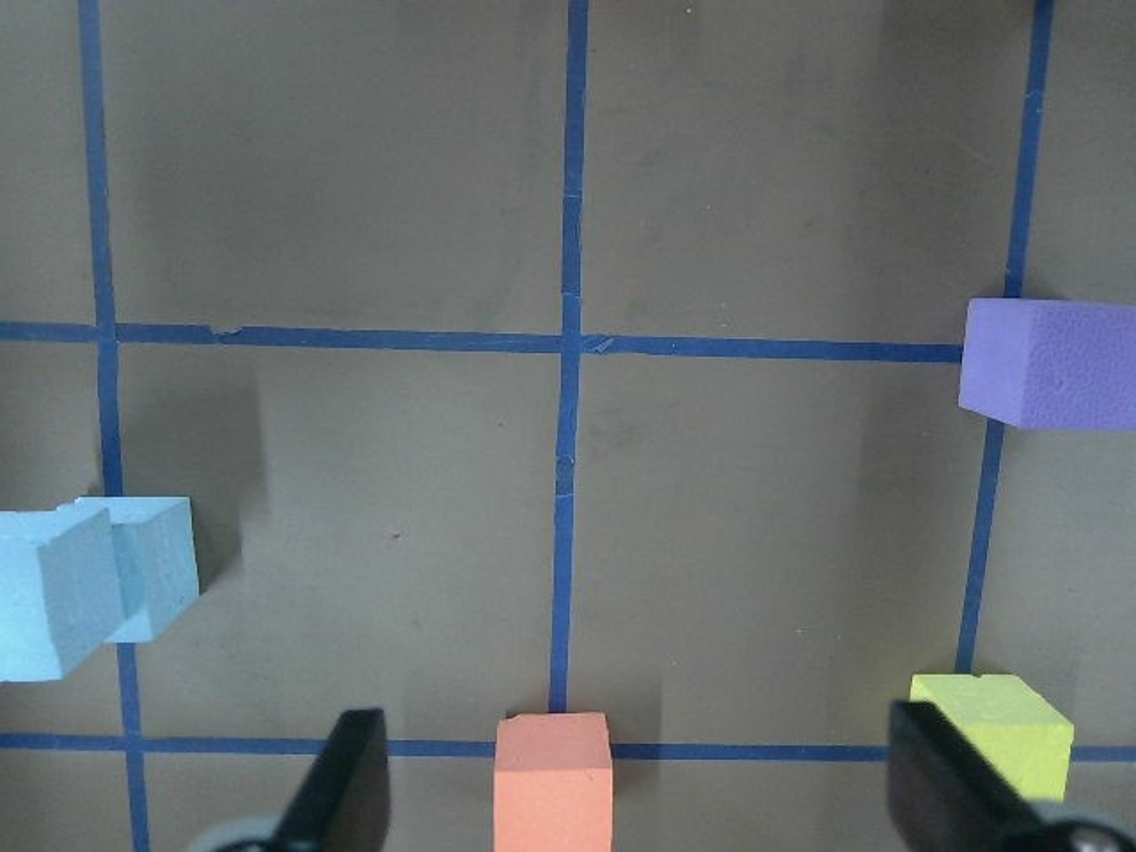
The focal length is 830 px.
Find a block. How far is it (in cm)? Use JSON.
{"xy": [554, 758], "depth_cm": 43.6}
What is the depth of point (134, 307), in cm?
43.3
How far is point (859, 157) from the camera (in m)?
0.43
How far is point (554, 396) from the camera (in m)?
0.45
